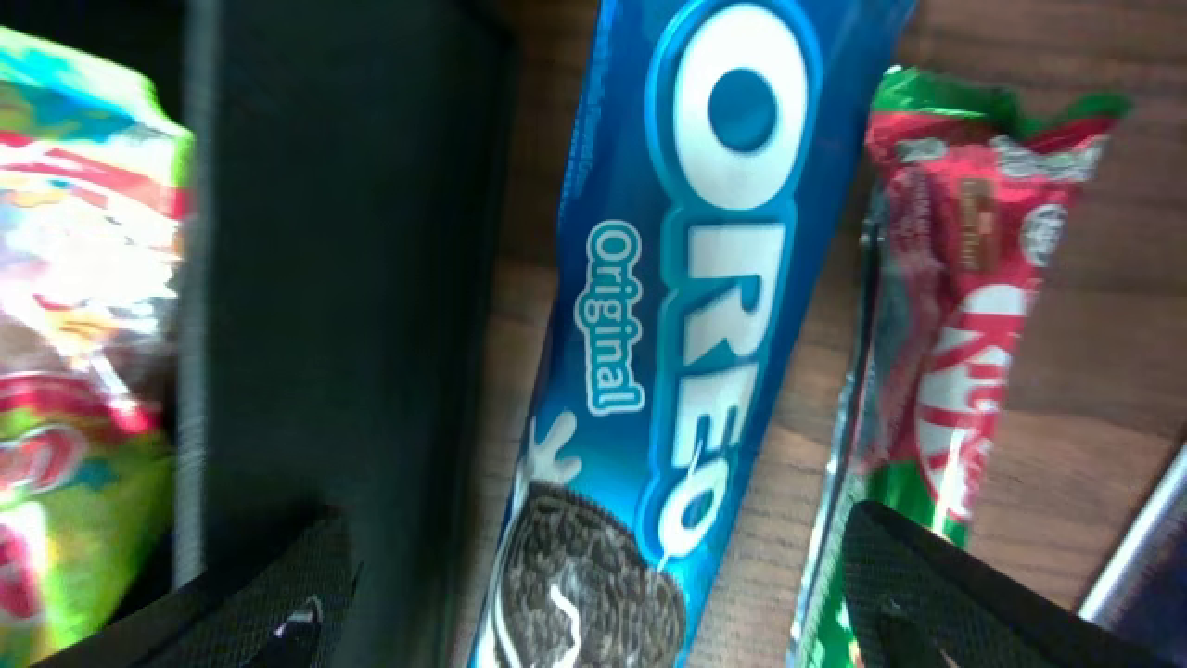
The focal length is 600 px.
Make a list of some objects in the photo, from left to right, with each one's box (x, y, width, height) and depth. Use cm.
1. colorful snack bag: [0, 28, 189, 638], 12.2 cm
2. blue Oreo cookie package: [471, 0, 440, 668], 8.3 cm
3. colorful snack bag: [788, 69, 340, 599], 9.0 cm

